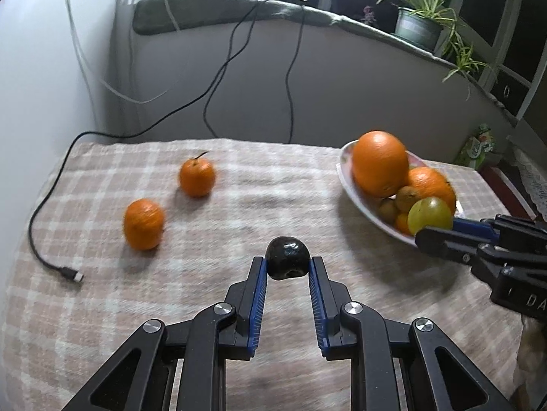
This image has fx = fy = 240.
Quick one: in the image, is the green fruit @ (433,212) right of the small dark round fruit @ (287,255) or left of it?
Right

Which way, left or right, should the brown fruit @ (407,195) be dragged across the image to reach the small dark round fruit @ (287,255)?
Left

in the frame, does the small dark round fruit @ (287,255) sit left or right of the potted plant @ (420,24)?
Left

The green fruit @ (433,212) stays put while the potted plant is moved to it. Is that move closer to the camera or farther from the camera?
Closer

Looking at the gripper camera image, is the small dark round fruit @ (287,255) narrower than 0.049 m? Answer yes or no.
Yes

